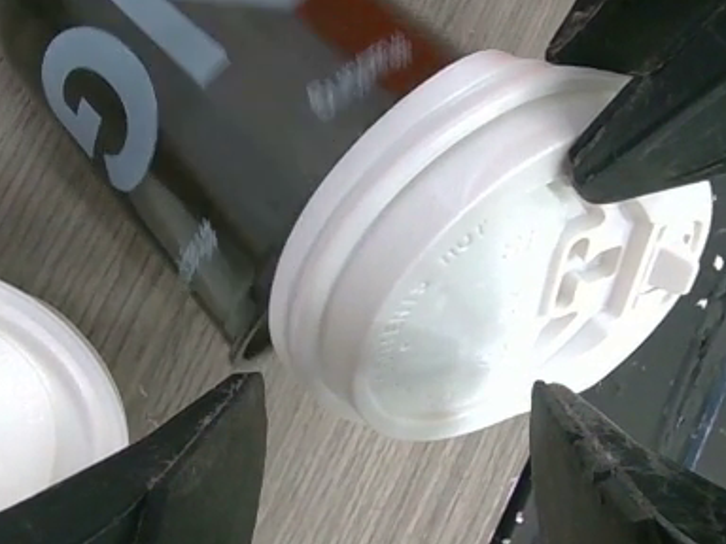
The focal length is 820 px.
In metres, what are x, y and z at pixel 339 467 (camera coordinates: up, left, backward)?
(-0.060, 0.007, -0.248)

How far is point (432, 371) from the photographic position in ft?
0.463

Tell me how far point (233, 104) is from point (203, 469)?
0.068 meters

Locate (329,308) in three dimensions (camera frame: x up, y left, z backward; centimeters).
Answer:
(-0.6, 0.5, -13.0)

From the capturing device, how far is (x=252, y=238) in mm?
144

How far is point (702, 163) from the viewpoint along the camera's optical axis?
12.2cm

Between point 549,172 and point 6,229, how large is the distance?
0.146 meters

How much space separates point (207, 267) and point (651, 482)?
0.091 m

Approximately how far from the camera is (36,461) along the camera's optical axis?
0.604 feet

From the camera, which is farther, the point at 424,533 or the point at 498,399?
the point at 424,533

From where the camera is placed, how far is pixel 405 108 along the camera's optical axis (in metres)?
0.125

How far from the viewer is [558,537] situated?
0.381 feet

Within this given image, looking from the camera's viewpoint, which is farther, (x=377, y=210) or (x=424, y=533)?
(x=424, y=533)

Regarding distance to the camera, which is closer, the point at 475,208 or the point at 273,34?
the point at 475,208

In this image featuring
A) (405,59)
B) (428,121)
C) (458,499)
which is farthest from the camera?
(458,499)

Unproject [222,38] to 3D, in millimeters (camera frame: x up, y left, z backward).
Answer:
(41, 25, -148)

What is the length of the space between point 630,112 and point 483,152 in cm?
2.2

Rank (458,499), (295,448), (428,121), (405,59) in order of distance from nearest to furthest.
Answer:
1. (428,121)
2. (405,59)
3. (295,448)
4. (458,499)

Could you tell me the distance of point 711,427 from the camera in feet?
0.975

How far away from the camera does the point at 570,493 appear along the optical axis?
4.20 inches

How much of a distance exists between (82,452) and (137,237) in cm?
6.3

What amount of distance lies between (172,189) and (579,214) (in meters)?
0.074

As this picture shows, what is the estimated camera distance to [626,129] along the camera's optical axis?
115 mm
